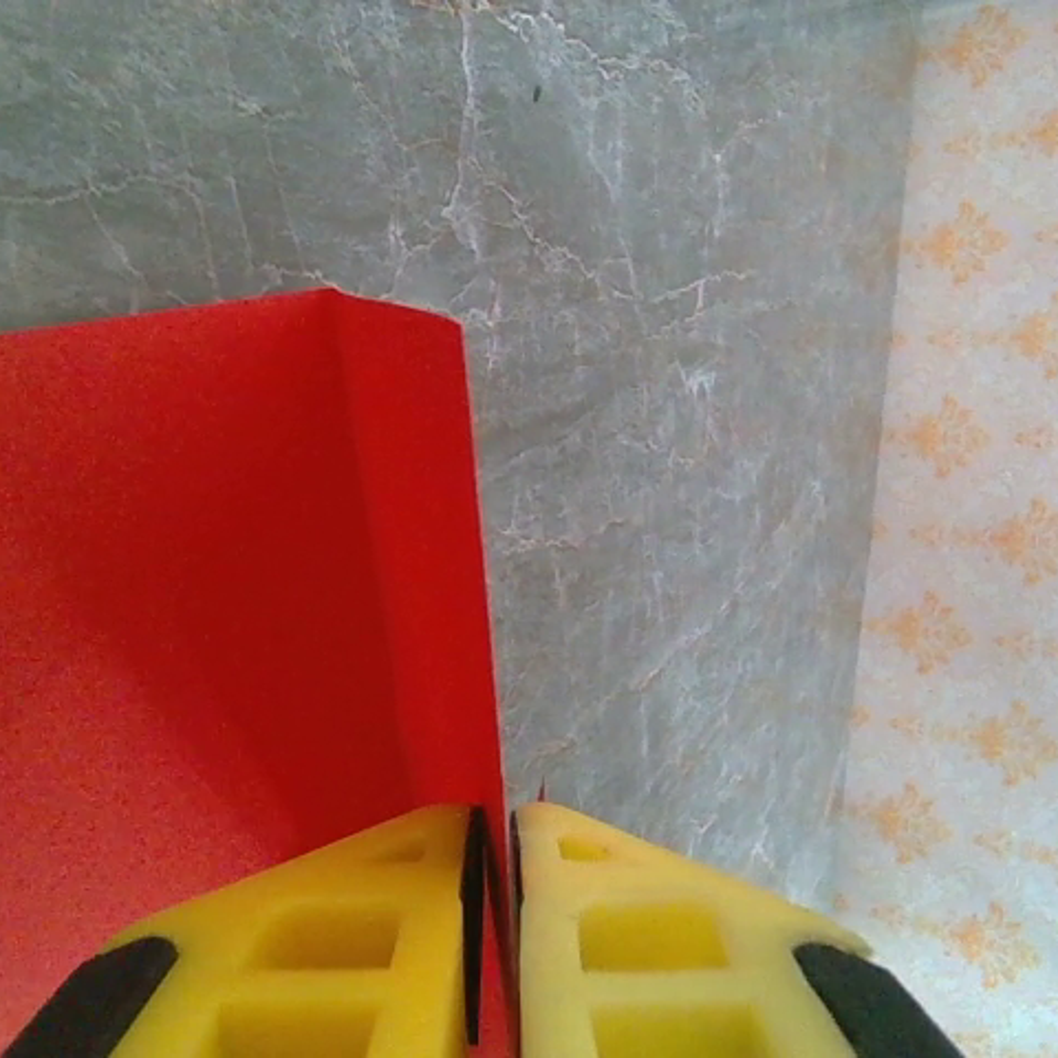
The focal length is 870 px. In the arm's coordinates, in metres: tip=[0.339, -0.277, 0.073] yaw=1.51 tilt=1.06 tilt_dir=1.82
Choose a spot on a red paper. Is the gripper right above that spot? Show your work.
Red paper: at (139, 585)
Where the gripper would land: (177, 750)
Error right in the image: about -0.004 m
Error up in the image: about 0.025 m
Image right, in the arm's axes = (cos(yaw), sin(yaw)) = (cos(1.51), sin(1.51)) = (0.061, 0.998)
Image up, in the arm's axes = (-sin(yaw), cos(yaw)) = (-0.998, 0.061)
Move = error right * image right + error up * image up = -0.004 * (0.061, 0.998) + 0.025 * (-0.998, 0.061) = (-0.025, -0.002) m
Goal = tip + move = (0.339, -0.277) + (-0.025, -0.002) = (0.314, -0.279) m
Distance to move = sqrt((-0.025)^2 + (-0.002)^2) = 0.025 m
Lined up (within 0.02 m)? 0.025 >= 0.02, so no
